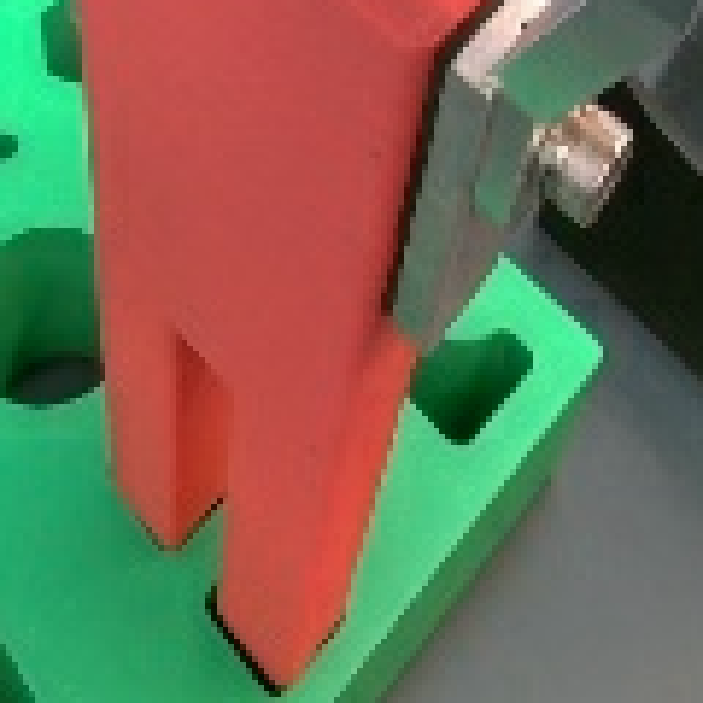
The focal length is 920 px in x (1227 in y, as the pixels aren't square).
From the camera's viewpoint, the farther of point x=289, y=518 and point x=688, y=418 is point x=688, y=418.
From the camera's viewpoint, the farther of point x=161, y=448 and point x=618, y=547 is point x=618, y=547.
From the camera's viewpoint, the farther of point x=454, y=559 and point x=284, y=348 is point x=454, y=559.
